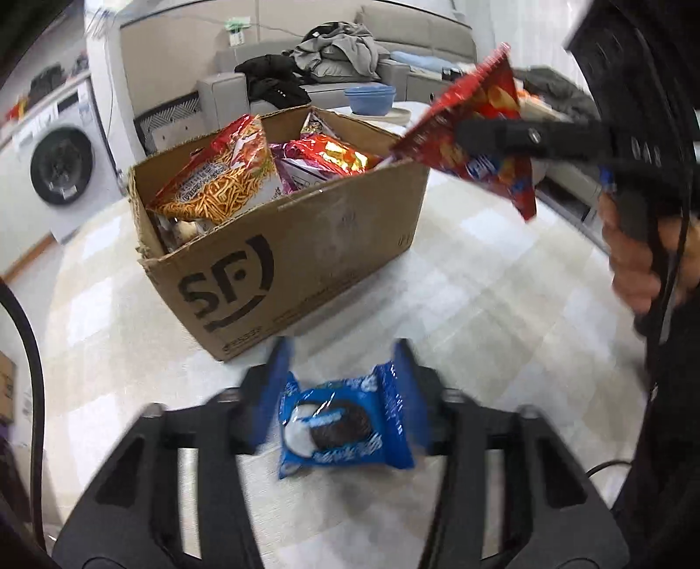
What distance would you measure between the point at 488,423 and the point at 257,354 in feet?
0.62

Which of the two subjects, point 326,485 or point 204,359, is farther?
point 204,359

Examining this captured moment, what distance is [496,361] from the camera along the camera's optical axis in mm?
197

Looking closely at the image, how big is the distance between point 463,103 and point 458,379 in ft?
0.68

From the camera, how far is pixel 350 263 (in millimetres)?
227

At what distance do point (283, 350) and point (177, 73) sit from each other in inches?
93.46

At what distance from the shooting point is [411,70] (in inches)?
66.31

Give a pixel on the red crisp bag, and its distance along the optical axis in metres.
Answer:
(446,120), 0.154 metres

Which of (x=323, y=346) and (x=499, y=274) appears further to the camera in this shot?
(x=499, y=274)

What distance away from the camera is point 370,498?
5.20 inches

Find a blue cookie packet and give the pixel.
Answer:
[346,427]

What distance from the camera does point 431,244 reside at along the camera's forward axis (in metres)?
0.29

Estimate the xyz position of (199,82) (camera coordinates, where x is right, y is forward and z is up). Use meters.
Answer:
(-1.123, 1.486, 1.519)

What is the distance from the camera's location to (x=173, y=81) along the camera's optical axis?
1.36 meters

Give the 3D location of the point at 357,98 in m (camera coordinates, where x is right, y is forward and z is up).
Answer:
(0.055, 0.787, 0.613)

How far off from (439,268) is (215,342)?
223 mm

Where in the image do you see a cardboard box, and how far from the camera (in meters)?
(280,258), 0.171 meters

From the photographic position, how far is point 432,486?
0.13 m

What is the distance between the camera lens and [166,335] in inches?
8.62

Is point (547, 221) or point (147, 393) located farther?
point (547, 221)
